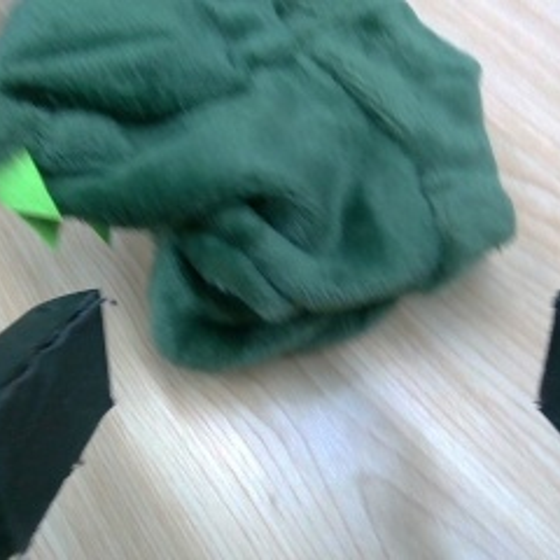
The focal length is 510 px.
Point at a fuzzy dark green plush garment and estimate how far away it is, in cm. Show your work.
Pixel: (255, 127)
Edges: (47, 184), (498, 184)
Size in pixels = 498 − 47 = 451 px
Physical size ≈ 12.2 cm
Distance = focal length × physical size ÷ size in pixels = 510 × 12.2 ÷ 451 = 13.8 cm
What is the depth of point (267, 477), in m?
0.141
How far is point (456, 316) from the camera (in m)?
0.165
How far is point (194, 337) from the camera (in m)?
0.131
